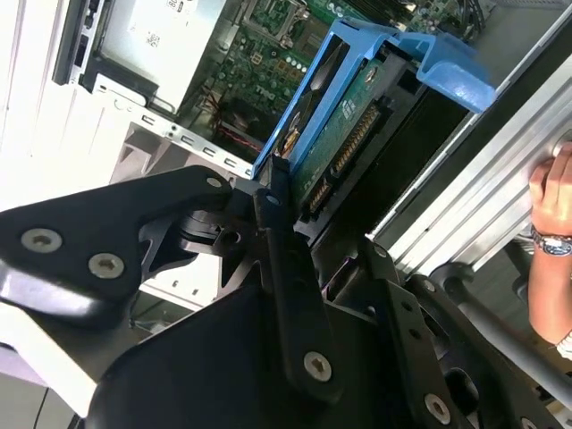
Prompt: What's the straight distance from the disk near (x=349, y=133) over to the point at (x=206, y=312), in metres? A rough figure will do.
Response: 0.08 metres

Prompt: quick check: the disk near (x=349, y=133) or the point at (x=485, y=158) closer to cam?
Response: the disk near (x=349, y=133)

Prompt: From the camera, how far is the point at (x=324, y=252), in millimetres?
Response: 135 millimetres

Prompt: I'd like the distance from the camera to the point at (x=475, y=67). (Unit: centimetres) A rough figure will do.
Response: 10 centimetres

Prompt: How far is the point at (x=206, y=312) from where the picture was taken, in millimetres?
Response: 72 millimetres

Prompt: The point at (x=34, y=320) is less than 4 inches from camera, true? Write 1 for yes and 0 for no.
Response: 1

